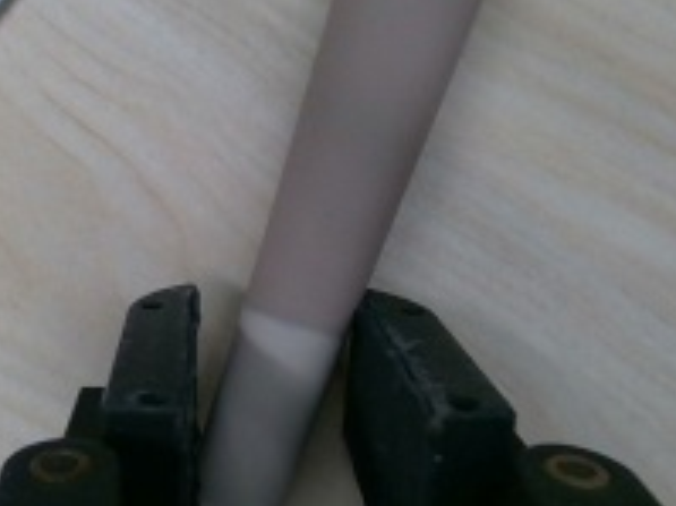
how far is the spot at pixel x=596, y=300 from the spot at pixel x=222, y=388 in real life
In m, please. Leave out the unit. -> 0.064
Compute the depth of the spot at pixel x=310, y=239 in camera coordinates. In m, please. Leave out the unit. -> 0.085
I need the actual distance from the spot at pixel x=392, y=73 to the spot at pixel x=361, y=300, not the on-screen one. In m, please. Leave out the unit. -> 0.027
Along the viewing direction, how far away is the spot at pixel x=361, y=300, in m? Leave out the unit. -> 0.092
Depth to the spot at pixel x=392, y=73, please. In m, please. Leave out the unit. -> 0.083
Is it the spot at pixel x=385, y=83 or the spot at pixel x=157, y=35 that's farther from the camera? -> spot at pixel x=157, y=35
quick check: the spot at pixel x=222, y=388 or the spot at pixel x=596, y=300 closer to cam? -> spot at pixel x=222, y=388
Please compute the straight-line distance between the spot at pixel x=157, y=35 and the spot at pixel x=310, y=239. In m, please. Leave out the unit. -> 0.054
